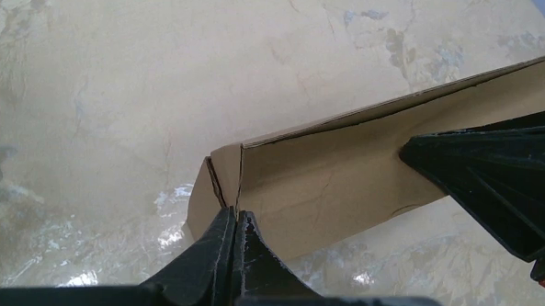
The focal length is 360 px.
Q: Side of the cardboard at pixel (321,181) with respect to the end effector: left or right?
A: That's right.
Q: After going 9.2 centimetres forward, am I still short of the cardboard at pixel (321,181)? Answer yes or no.
A: no
